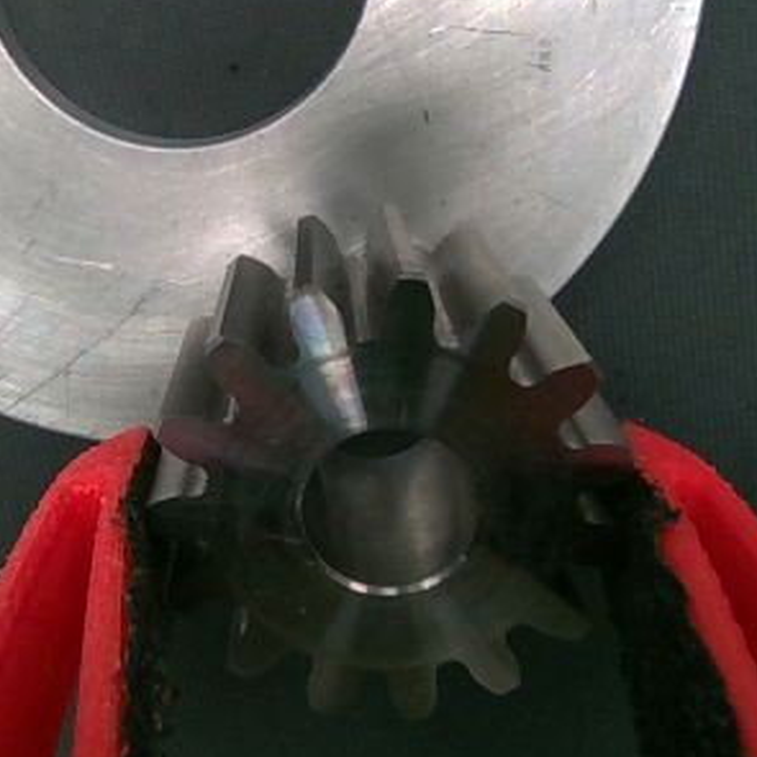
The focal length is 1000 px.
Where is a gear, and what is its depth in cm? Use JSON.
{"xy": [391, 416], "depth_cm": 8.0}
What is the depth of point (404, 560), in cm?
8.4
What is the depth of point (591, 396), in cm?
8.1
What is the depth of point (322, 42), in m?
0.134
